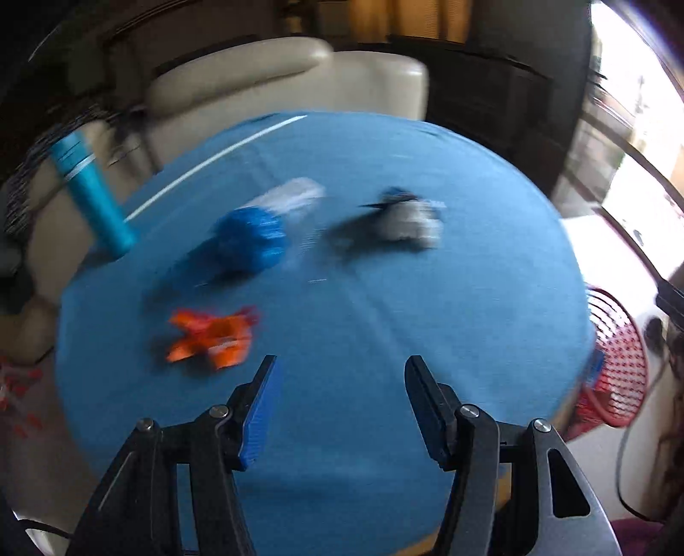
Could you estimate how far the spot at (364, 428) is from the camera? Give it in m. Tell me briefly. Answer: The spot at (364, 428) has a depth from the camera of 0.169m.
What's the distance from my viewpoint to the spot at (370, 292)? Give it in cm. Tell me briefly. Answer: From the lens, the spot at (370, 292) is about 23.8cm away.
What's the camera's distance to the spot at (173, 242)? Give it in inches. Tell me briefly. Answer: The camera is separated from the spot at (173, 242) by 12.1in.
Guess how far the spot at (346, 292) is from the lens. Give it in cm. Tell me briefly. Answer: The camera sees the spot at (346, 292) at a depth of 24.0cm.
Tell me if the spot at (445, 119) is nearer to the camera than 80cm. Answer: No
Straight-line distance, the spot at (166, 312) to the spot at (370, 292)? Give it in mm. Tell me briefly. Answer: A string stretched from the spot at (166, 312) to the spot at (370, 292) would measure 218mm.
